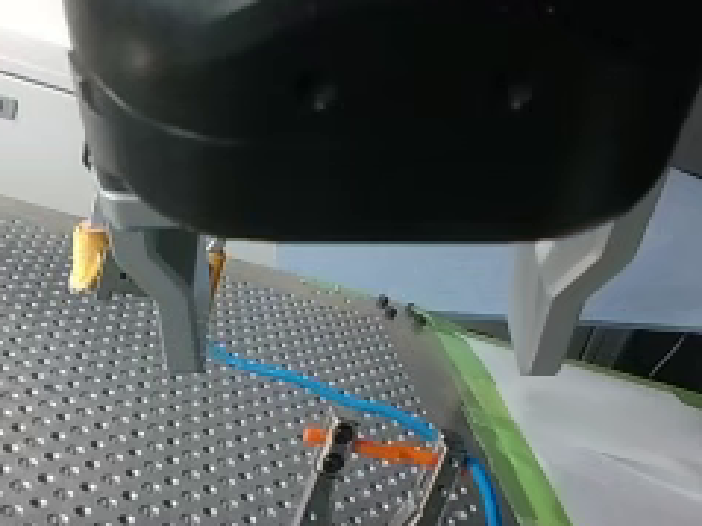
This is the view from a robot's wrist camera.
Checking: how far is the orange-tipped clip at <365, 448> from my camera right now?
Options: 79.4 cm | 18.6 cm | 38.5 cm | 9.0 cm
18.6 cm
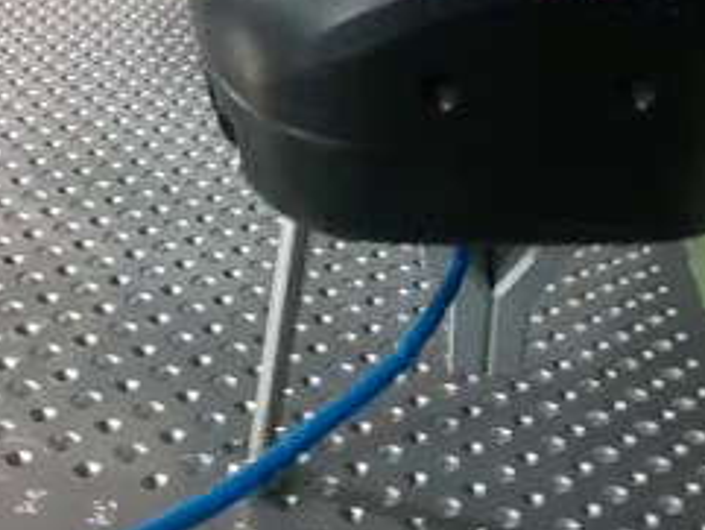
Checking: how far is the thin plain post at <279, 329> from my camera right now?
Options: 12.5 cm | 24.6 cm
24.6 cm
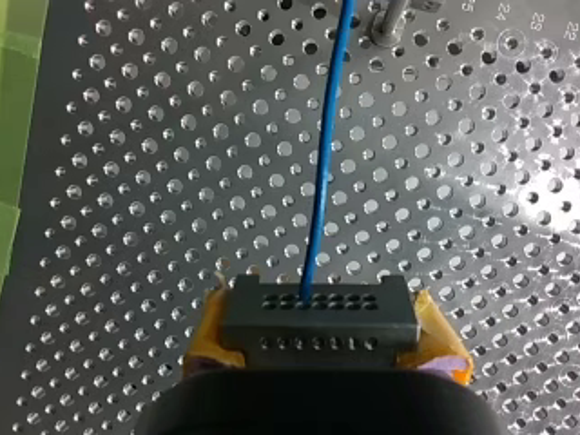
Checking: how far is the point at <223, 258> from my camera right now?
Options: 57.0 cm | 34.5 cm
34.5 cm
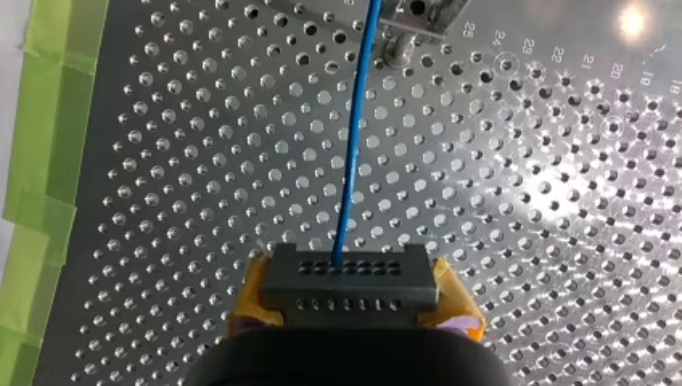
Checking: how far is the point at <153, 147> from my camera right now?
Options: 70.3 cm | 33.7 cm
33.7 cm
